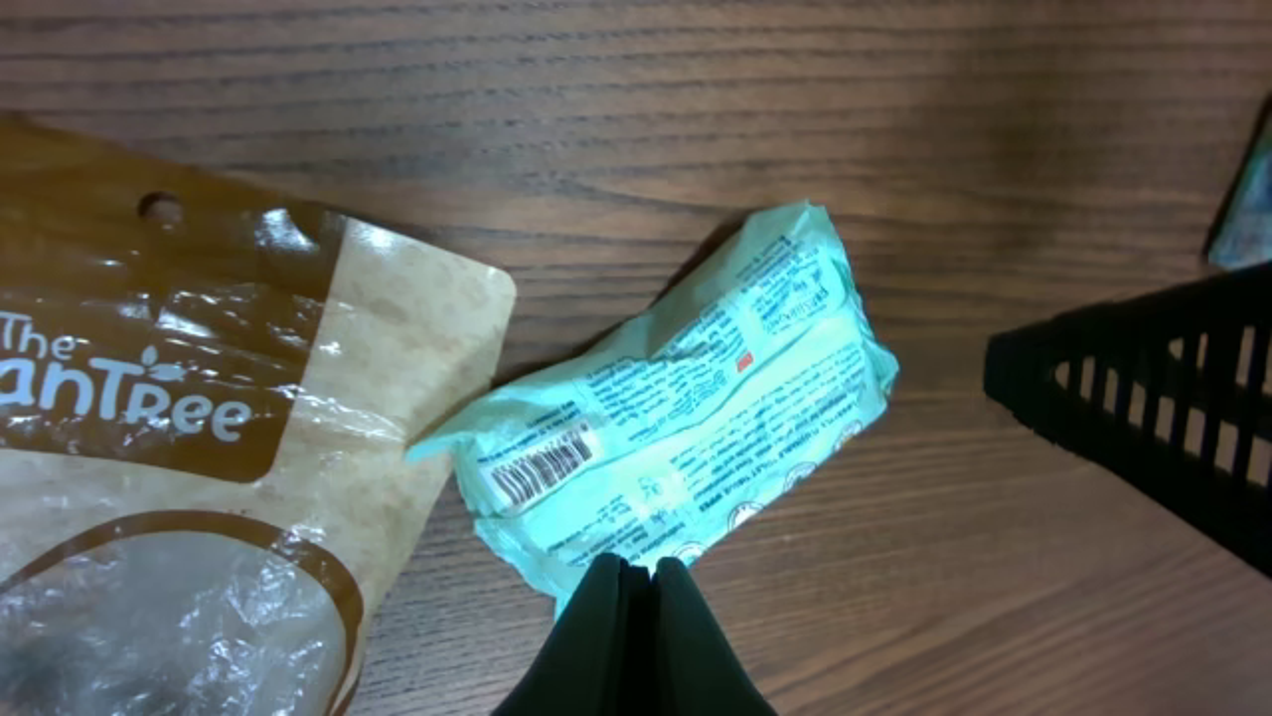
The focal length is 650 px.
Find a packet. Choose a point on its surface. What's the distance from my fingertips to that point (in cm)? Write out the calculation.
Where the fingertips would meet: at (630, 587), depth: about 9.5 cm
Packet: at (625, 454), depth: about 16.5 cm
Forward = object depth - fingertip depth = 16.5 - 9.5 = 7.0 cm
Right of the fingertips: about -0.2 cm
Down from the fingertips: about -0.9 cm
Total distance = sqrt(forward^2 + right^2 + down^2) = sqrt(7.0^2 + (-0.2)^2 + (-0.9)^2) = 7.1 cm
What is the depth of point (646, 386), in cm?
16.2
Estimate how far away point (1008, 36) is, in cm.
21.4
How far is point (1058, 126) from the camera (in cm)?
22.9
